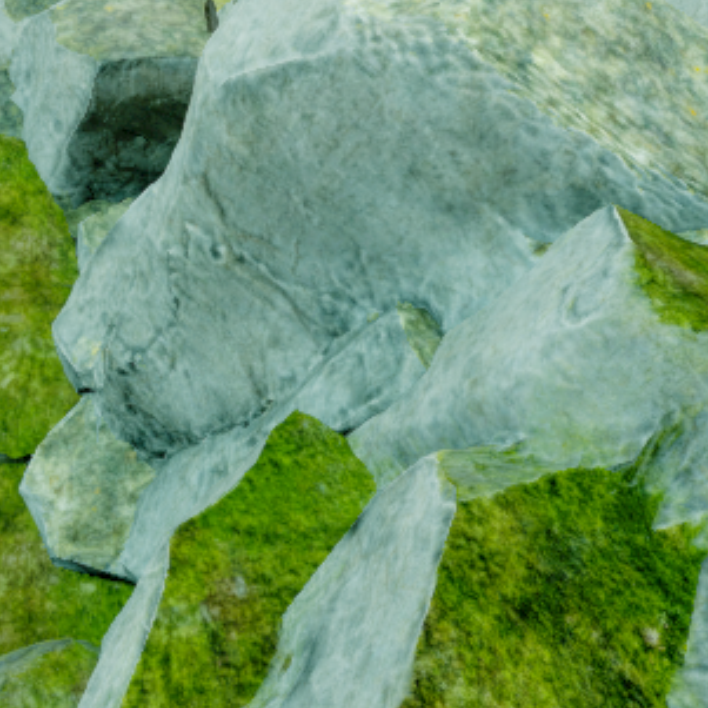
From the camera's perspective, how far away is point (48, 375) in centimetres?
666

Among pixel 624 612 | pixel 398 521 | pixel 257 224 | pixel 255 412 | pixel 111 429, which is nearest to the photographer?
pixel 624 612

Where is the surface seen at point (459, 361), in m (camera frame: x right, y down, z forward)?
(0.50, 0.02, 3.67)

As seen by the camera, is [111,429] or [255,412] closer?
[255,412]

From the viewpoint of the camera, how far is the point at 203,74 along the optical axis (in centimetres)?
395

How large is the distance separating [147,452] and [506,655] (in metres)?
4.55

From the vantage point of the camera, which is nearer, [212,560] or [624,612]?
[624,612]

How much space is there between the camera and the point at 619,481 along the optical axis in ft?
10.0

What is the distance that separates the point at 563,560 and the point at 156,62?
19.6 feet

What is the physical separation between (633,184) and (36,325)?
535 centimetres

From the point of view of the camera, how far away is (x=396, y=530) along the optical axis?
314 cm

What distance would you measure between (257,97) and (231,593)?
239 cm

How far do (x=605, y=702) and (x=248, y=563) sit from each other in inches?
64.4

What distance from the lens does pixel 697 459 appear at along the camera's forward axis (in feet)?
9.60

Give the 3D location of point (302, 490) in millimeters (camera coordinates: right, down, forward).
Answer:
(-269, 666, 3863)

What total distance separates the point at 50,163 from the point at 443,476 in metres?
6.09

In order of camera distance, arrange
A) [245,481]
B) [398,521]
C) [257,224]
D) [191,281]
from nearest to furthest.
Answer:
[398,521], [245,481], [257,224], [191,281]

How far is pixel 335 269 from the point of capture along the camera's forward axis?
432cm

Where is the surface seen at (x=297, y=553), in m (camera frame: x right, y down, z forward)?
(-0.27, 0.92, 3.64)

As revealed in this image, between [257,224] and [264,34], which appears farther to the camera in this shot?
[257,224]

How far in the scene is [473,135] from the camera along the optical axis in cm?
347

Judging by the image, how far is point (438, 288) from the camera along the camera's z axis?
4027 millimetres

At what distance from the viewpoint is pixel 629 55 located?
3703mm
